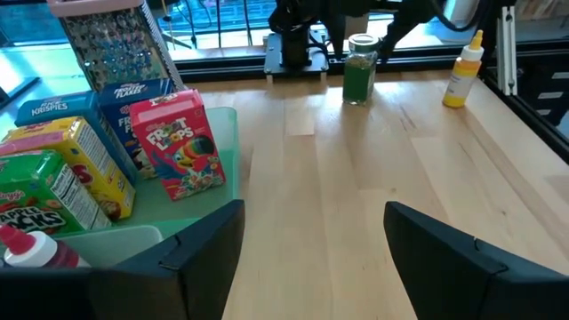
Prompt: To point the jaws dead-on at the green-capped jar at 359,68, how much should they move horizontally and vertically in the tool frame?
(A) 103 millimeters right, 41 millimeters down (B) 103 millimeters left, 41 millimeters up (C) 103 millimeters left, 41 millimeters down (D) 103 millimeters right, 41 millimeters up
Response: D

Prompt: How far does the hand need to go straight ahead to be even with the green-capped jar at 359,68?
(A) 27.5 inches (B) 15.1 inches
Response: B

